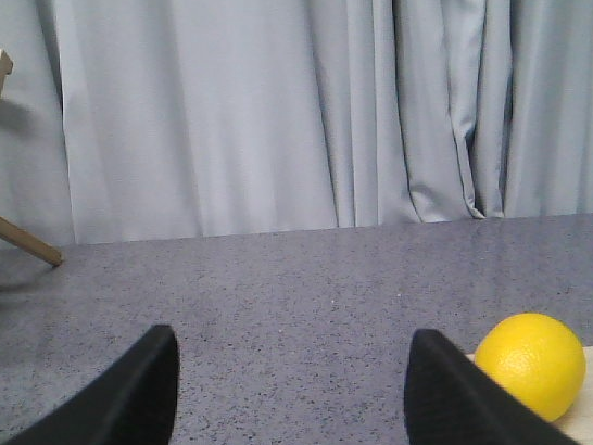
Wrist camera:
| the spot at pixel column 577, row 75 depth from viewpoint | 0.723 meters |
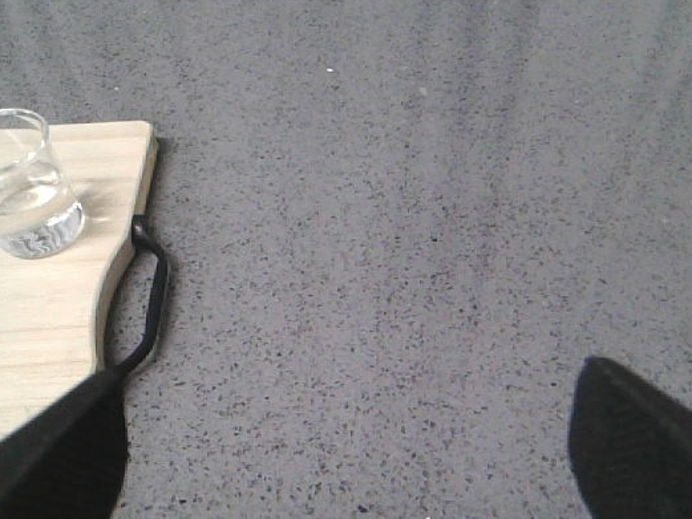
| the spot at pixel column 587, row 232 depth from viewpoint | 0.362 meters |
